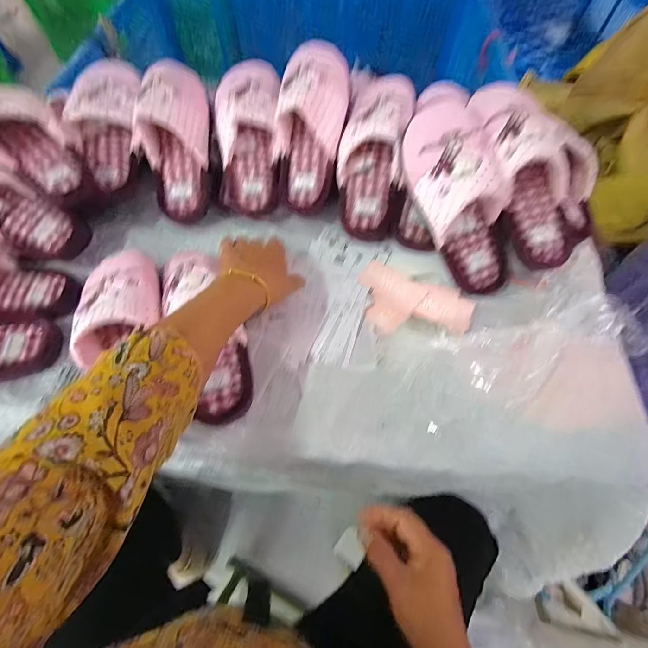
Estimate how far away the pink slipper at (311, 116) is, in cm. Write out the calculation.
Opposite edges: (325, 41), (292, 209)
True size parallel to the image plane ≈ 26.2 cm
Size in the image = √((325 − 292)² + (209 − 41)²) = 171 px
Focal length ≈ 340 px
Depth = focal length × true size ÷ size in the image = 340 × 26.2 ÷ 171 = 52.1 cm
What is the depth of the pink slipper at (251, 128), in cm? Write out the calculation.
Opposite edges: (249, 59), (246, 215)
True size parallel to the image plane ≈ 24.9 cm
Size in the image = √((249 − 246)² + (215 − 59)²) = 156 px
Depth = focal length × true size ÷ size in the image = 340 × 24.9 ÷ 156 = 54.3 cm
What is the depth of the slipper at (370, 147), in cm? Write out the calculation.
Opposite edges: (390, 74), (357, 238)
True size parallel to the image plane ≈ 25.2 cm
Size in the image = √((390 − 357)² + (238 − 74)²) = 167 px
Depth = focal length × true size ÷ size in the image = 340 × 25.2 ÷ 167 = 51.3 cm
